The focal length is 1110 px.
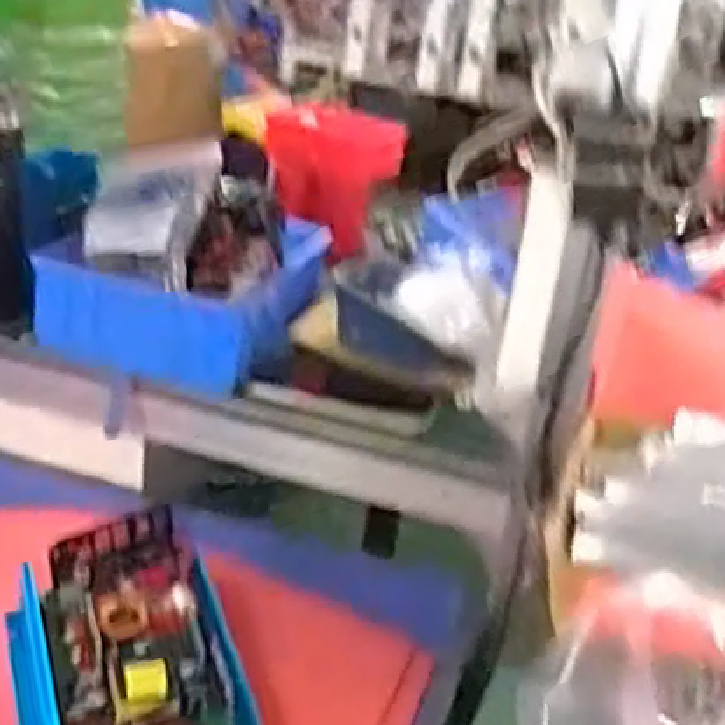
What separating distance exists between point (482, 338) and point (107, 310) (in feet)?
1.120

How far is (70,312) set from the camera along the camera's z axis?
0.995m

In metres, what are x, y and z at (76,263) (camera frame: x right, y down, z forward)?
(-0.253, -0.087, 0.979)

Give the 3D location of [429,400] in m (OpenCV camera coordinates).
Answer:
(0.061, 0.034, 1.010)

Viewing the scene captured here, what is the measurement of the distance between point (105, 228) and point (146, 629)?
38.3 cm

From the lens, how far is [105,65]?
1.260 meters

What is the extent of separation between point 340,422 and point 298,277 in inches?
7.04

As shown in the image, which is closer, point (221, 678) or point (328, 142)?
point (221, 678)

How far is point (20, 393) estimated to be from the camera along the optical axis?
3.438ft

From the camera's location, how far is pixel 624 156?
0.764 m

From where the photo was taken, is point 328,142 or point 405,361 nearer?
point 405,361

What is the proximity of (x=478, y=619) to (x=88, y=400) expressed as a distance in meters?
0.407

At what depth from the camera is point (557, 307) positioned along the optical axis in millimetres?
823

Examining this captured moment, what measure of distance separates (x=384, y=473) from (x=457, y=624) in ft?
0.471

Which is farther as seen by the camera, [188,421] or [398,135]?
[398,135]

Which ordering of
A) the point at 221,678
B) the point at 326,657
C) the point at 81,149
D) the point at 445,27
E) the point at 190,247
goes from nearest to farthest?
1. the point at 221,678
2. the point at 326,657
3. the point at 190,247
4. the point at 81,149
5. the point at 445,27

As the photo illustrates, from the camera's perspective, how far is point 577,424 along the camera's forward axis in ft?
2.716

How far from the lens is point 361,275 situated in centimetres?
107.0

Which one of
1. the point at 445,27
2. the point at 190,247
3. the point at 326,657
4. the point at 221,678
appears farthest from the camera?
the point at 445,27

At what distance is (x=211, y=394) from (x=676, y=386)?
0.406 meters

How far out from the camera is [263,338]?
1.025m

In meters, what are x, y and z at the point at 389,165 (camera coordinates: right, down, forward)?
(0.032, -0.237, 1.347)

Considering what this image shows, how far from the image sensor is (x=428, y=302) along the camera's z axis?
1.067 metres
